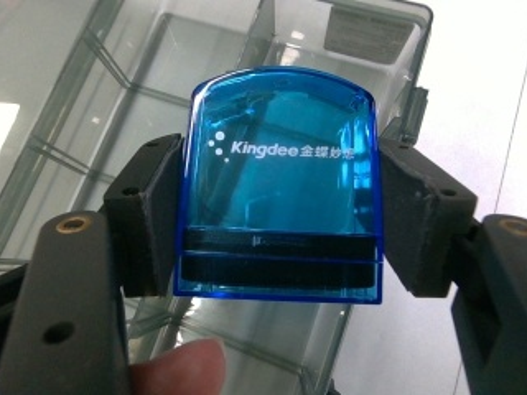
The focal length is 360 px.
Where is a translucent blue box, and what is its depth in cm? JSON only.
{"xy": [280, 232], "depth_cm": 9.0}
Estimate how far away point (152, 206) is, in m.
0.077
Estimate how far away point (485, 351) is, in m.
0.067
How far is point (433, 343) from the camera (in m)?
0.148
